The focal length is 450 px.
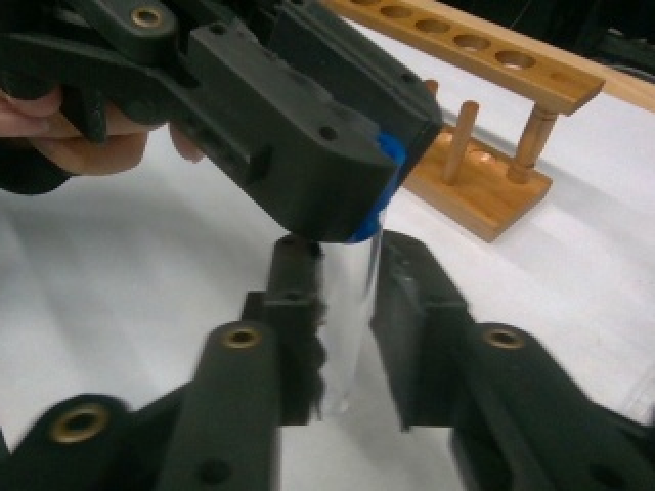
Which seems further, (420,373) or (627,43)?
(627,43)

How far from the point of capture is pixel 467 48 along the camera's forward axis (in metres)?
0.287

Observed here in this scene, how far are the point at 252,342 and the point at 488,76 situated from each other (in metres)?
0.247

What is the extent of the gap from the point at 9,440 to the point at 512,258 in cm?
28.0

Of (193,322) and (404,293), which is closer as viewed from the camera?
(404,293)

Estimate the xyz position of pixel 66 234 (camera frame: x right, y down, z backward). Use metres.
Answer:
(-0.166, -0.007, -0.272)

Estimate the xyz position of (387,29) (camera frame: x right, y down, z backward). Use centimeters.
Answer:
(4.0, -14.3, -29.6)

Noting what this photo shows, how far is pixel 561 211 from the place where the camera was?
30.4cm

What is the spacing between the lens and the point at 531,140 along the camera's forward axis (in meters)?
0.273

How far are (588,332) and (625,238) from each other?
8.6 centimetres

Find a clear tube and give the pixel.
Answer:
[351, 307]

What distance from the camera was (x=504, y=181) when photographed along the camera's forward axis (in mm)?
299

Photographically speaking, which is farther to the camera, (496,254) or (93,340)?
(496,254)

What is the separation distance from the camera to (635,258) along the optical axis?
0.278m

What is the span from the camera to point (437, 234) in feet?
0.933

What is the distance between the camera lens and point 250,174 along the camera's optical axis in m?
0.096

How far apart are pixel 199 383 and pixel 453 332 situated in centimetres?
4.3

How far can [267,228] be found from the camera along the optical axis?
0.283 meters
